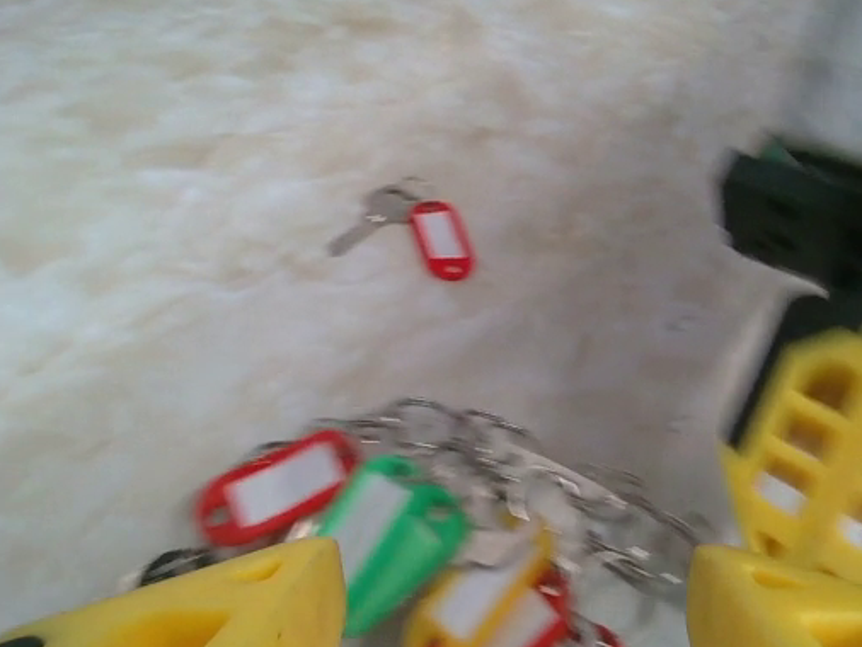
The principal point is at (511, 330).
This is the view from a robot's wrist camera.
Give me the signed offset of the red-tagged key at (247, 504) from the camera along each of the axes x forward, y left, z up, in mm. 196, 78, -51
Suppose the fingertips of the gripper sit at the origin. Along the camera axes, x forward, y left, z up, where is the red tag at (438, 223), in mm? 210, 34, 83
